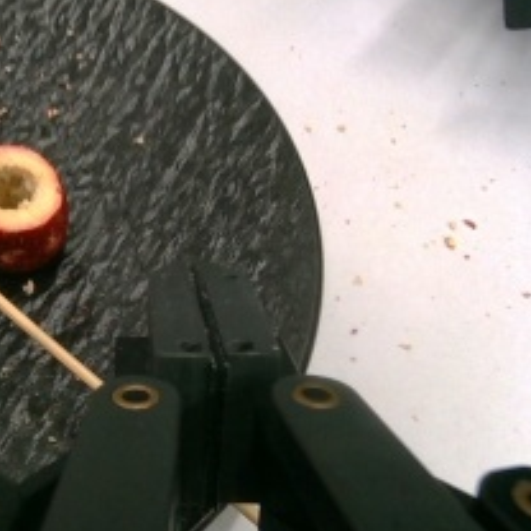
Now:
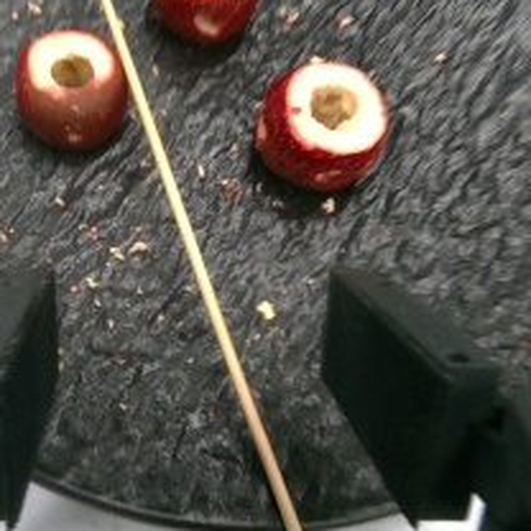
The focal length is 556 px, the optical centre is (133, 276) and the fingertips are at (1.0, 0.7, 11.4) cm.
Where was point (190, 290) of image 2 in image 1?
out of view
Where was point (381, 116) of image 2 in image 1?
[56, 192]
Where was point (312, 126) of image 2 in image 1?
out of view
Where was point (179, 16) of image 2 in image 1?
out of view
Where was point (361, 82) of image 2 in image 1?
[38, 161]
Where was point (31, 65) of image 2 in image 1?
out of view
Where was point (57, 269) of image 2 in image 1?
out of view
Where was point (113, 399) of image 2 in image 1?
out of view
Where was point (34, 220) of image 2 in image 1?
out of view
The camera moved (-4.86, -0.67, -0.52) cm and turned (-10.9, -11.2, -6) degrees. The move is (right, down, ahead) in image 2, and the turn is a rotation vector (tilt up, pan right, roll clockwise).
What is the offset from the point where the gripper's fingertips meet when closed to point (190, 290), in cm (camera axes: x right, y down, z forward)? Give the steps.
Match in image 1: out of view, so can't triangulate
Estimated depth ≈ 13.6 cm
Right of the camera = (x - centre x) · depth / focal length = (190 - 133) · 13.6 / 556 = 1.4 cm
Down from the camera = (y - centre y) · depth / focal length = (290 - 276) · 13.6 / 556 = 0.3 cm
Offset = (right, down, depth) - fingertips = (1.4, 0.3, 13.6) - (1.0, 0.7, 11.4) = (0.4, -0.4, 2.2) cm
Between the fingers? no
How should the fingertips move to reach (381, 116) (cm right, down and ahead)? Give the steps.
Match in image 1: (56, 192)
Lens distortion: small
Without the rotation = (56, 192) rotated by (10.9, 11.2, 6) degrees = (180, 78)
Disparity in x = 180 - 381 = -201 px
Pixels from centre = 180 - 133 = 47 px
Depth = (focal length · move right - pixels from centre · move ahead) / disparity = (556 · (-4.86) - 47 · (-0.52)) / (-201) = (-2702.16 - (-24.44)) / (-201) = -2677.72 / (-201) = 13.3 cm
Right of the camera = (x - centre x) · depth / focal length = (381 - 133) · 13.3 / 556 = 5.9 cm
Down from the camera = (y - centre y) · depth / focal length = (116 - 276) · 13.3 / 556 = -3.8 cm
Offset = (right, down, depth) - fingertips = (5.9, -3.8, 13.3) - (1.0, 0.7, 11.4) = (4.9, -4.5, 1.9) cm
Between the fingers? no
